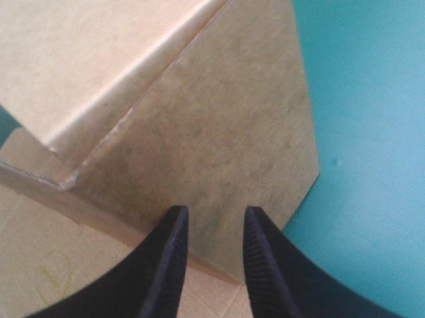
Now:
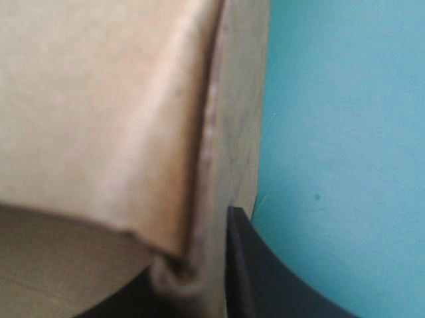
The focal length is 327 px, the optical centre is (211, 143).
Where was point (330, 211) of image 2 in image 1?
[335, 172]
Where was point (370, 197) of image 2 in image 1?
[372, 162]
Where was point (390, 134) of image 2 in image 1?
[401, 108]
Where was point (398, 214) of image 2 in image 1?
[396, 178]
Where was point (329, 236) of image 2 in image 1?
[331, 192]
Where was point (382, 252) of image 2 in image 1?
[375, 209]
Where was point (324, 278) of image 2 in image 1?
[321, 225]
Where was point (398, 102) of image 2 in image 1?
[414, 79]
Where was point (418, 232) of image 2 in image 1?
[411, 195]
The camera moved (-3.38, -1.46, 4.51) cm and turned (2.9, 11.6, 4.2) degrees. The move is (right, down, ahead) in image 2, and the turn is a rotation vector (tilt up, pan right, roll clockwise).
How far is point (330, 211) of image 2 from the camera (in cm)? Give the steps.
In image 1: (335, 172)
Lens distortion: small
With the camera's turn undone = (335, 172) rotated by (-2.9, -11.6, -4.2) degrees = (266, 180)
Parallax in x = 266 − 330 = -64 px
Pixels from centre = 266 − 211 = 55 px
Depth = (focal length × move right − pixels from centre × move ahead) / parallax = (327 × (-3.38) − 55 × 4.51) / (-64) = (-1105.26 − 248.05) / (-64) = -1353.31 / (-64) = 21.1 cm
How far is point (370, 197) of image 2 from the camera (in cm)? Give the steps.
In image 1: (372, 162)
Lens distortion: small
With the camera's turn undone = (372, 162) rotated by (-2.9, -11.6, -4.2) degrees = (298, 168)
Parallax in x = 298 − 370 = -72 px
Pixels from centre = 298 − 211 = 87 px
Depth = (focal length × move right − pixels from centre × move ahead) / parallax = (327 × (-3.38) − 87 × 4.51) / (-72) = (-1105.26 − 392.37) / (-72) = -1497.63 / (-72) = 20.8 cm
